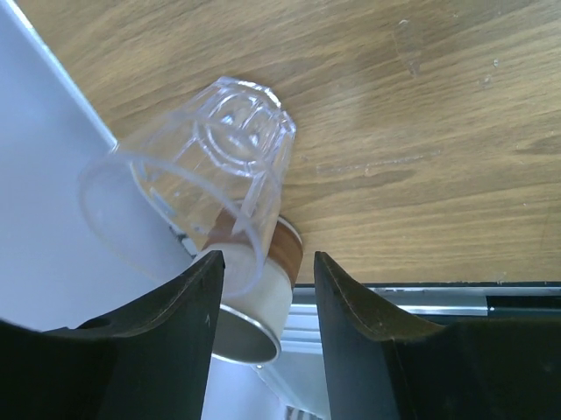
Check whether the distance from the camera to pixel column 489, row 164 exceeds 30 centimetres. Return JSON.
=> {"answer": false}
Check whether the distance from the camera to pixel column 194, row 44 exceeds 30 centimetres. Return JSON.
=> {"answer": false}
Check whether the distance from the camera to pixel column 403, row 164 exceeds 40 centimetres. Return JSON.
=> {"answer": false}
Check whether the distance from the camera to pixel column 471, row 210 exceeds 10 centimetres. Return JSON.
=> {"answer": true}
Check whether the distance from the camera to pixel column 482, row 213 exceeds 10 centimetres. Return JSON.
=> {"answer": true}
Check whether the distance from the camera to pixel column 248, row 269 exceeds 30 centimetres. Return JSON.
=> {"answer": false}
